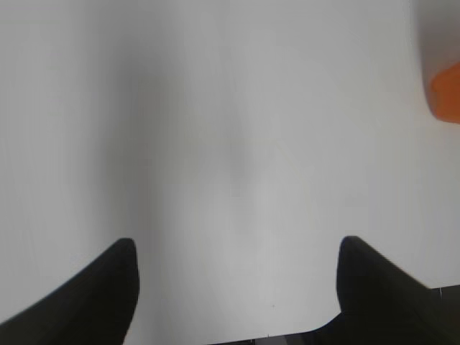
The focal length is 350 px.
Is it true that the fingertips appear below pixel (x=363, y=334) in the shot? No
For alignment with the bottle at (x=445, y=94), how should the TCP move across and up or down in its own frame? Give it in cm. Right 17.8 cm; up 2.0 cm
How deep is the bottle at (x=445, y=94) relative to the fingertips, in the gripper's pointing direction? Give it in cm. 20.3 cm
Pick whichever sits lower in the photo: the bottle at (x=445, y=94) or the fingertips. The fingertips
